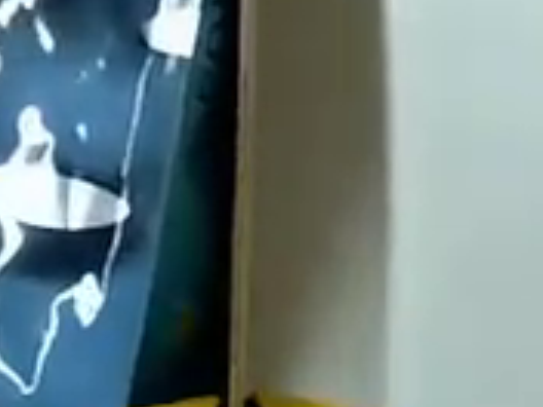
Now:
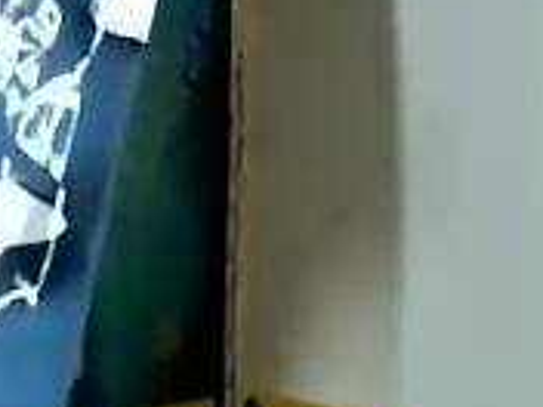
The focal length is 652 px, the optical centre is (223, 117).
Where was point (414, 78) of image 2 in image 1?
[413, 89]
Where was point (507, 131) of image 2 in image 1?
[498, 132]
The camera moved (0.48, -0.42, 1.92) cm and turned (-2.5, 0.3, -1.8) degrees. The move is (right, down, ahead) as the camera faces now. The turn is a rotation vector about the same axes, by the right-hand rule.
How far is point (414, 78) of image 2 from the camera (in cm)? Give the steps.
Match in image 1: (413, 89)
Lens distortion: too large to triangulate
Depth ≈ 15.4 cm
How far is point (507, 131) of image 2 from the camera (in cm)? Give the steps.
Match in image 1: (498, 132)
Lens distortion: too large to triangulate
Depth ≈ 15.1 cm
